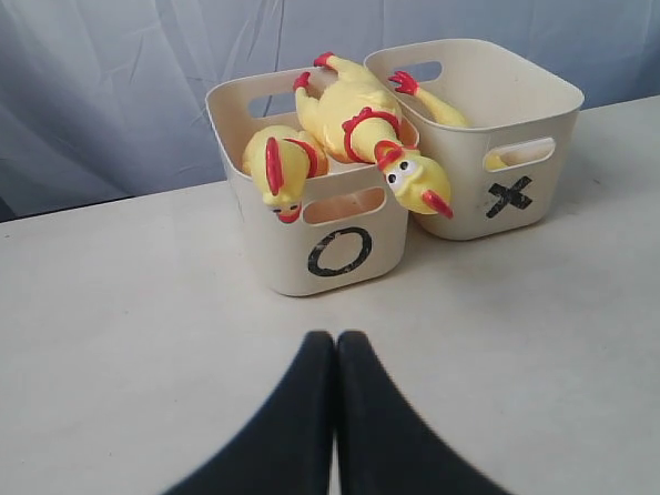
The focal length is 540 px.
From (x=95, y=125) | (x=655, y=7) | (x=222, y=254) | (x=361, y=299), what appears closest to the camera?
(x=361, y=299)

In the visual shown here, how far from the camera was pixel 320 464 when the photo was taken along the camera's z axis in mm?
72

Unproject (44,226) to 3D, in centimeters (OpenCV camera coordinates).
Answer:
(-34.7, -2.5, 67.1)

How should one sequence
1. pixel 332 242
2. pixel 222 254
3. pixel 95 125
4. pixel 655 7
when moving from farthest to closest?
pixel 655 7
pixel 95 125
pixel 222 254
pixel 332 242

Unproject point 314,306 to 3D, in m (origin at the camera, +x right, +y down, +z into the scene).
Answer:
(-0.015, 0.059, 0.542)

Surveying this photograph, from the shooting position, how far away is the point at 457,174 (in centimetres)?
54.2

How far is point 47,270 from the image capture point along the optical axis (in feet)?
1.99

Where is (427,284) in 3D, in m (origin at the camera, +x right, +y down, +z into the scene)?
(0.100, 0.038, 0.560)

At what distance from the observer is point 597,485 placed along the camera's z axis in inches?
15.53

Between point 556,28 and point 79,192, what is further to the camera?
point 79,192

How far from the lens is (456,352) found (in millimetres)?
490

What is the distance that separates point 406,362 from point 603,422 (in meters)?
0.16

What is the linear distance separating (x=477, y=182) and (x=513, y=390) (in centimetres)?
20.3

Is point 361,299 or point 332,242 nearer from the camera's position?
point 332,242

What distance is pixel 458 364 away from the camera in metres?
0.48

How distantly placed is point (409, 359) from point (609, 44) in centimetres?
74.0

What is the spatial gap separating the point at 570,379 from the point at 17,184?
0.91 m

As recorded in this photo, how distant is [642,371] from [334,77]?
1.386 feet

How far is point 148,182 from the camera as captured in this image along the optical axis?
0.91 metres

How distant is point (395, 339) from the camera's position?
0.51 metres

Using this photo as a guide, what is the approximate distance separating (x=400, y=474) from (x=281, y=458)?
15mm

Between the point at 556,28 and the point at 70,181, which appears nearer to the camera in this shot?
the point at 556,28

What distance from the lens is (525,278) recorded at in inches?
22.07
